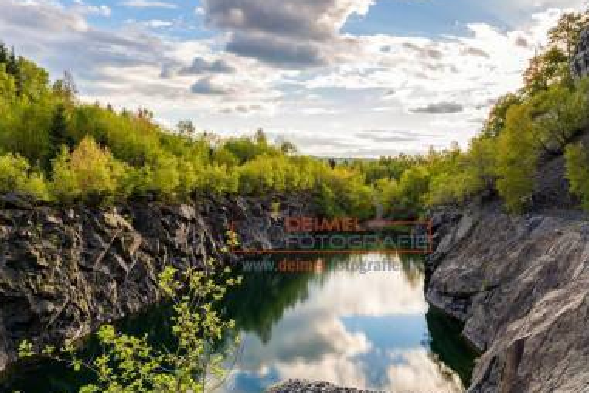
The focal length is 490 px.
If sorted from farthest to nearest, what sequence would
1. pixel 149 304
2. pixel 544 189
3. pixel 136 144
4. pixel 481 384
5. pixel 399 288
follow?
pixel 136 144 → pixel 399 288 → pixel 149 304 → pixel 544 189 → pixel 481 384

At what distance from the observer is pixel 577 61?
196 ft

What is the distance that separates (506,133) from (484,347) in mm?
24239

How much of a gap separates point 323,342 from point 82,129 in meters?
53.6

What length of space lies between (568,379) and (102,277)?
4604 cm

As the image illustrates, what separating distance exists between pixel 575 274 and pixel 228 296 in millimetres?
49923

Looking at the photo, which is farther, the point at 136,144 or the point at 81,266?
the point at 136,144

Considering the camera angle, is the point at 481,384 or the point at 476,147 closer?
the point at 481,384

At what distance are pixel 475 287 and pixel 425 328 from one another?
6586 millimetres

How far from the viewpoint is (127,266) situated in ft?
181

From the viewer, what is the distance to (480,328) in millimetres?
36285

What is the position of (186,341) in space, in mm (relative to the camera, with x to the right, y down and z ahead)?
(-3522, 4766, 15922)

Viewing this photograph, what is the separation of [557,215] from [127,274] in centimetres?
4396

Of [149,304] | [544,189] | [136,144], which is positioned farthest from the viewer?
[136,144]

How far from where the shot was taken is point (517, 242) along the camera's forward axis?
39886 mm

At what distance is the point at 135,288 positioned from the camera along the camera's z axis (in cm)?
5576

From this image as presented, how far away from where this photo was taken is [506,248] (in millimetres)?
41169

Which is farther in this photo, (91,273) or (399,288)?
(399,288)

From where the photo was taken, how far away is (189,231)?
239 ft

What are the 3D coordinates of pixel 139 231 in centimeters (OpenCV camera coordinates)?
(-1900, 450, 6185)

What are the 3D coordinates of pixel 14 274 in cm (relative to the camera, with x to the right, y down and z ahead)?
(-2239, 642, 4054)

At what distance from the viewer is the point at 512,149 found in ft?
156

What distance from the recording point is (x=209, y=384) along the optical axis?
3130 cm
